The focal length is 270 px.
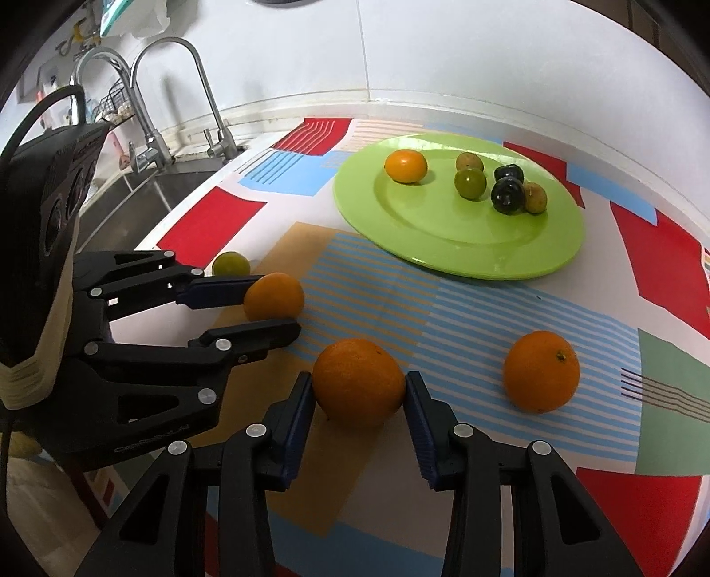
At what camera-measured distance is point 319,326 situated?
16.0cm

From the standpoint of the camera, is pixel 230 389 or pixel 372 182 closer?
pixel 230 389

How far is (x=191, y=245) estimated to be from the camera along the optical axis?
0.22 m

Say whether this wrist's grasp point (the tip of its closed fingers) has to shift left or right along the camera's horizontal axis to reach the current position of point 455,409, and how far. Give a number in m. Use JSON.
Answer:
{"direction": "right", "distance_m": 0.047}

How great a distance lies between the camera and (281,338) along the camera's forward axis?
0.14 metres

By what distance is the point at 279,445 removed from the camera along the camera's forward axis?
0.236 feet

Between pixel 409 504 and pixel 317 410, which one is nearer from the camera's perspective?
pixel 409 504

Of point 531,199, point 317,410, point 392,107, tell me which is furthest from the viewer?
point 392,107

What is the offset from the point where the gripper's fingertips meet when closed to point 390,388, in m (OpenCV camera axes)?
(0.011, -0.004, -0.025)

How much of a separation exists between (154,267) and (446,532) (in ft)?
0.68

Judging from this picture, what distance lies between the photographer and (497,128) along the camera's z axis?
0.836ft

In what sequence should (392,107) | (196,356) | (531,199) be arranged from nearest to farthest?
(196,356), (531,199), (392,107)

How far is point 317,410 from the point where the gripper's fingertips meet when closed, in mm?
28

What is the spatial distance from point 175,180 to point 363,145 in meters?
0.39

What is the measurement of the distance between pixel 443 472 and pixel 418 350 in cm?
8.4

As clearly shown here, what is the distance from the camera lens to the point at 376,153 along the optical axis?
0.809ft

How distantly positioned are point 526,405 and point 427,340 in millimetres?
65

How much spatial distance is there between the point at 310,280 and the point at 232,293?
5.4 centimetres

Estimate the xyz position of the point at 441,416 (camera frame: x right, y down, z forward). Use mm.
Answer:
(28, 38, 86)

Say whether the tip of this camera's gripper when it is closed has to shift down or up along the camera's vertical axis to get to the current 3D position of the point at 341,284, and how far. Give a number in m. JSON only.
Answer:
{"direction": "up", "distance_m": 0.050}

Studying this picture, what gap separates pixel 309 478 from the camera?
111 mm

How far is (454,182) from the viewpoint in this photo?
8.26 inches

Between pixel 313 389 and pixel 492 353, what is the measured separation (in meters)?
0.10

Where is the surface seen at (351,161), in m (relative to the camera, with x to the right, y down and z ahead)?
(-0.007, -0.138, 0.236)

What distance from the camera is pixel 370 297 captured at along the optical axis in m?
0.17

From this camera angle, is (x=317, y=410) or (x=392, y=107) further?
(x=392, y=107)

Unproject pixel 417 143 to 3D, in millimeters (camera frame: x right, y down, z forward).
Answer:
(64, -178, 259)
